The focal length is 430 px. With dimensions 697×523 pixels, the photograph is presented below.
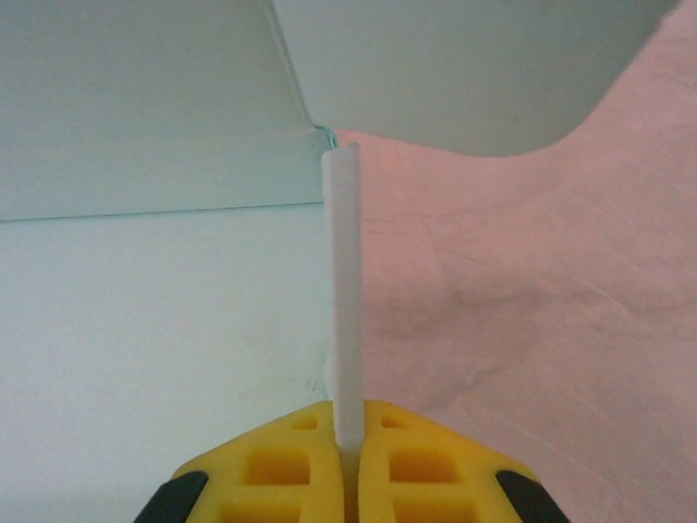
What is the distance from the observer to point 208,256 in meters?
0.13

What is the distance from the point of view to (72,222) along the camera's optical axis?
0.13 meters

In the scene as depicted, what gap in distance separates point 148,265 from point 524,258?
140 millimetres

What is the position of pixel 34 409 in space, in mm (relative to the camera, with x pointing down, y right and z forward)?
(45, -94, 129)

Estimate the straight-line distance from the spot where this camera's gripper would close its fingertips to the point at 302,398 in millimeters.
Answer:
30

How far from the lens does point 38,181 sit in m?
0.11

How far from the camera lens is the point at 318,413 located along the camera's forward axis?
0.08 meters

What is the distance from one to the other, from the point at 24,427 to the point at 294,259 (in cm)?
9.8

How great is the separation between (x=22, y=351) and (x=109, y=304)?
1.28 inches

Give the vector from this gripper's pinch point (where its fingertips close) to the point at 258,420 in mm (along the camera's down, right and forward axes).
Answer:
(10, -26, 28)

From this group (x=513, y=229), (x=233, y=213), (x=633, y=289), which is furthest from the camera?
(x=513, y=229)

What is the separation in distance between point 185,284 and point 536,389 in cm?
13.4

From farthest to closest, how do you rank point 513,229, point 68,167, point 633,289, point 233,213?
point 513,229 → point 633,289 → point 233,213 → point 68,167

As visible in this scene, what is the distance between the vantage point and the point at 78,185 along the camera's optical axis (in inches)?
4.28

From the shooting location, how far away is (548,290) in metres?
0.17

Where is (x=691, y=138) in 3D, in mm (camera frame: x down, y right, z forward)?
(-44, 123, 151)

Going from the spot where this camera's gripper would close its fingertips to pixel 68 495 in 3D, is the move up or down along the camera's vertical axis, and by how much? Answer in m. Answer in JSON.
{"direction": "down", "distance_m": 0.033}

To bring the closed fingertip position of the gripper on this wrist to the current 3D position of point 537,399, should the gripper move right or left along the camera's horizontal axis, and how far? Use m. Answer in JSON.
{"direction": "right", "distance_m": 0.073}

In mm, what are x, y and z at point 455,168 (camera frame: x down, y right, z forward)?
(-43, 51, 194)

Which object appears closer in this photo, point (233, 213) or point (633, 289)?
point (233, 213)

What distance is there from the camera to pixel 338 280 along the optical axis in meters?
0.07

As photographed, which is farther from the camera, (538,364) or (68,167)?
(538,364)

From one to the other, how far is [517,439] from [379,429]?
4.51 inches

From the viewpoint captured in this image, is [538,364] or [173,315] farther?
[538,364]

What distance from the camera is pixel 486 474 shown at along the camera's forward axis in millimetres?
62

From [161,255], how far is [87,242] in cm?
2.5

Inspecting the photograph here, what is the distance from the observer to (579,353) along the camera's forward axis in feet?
0.52
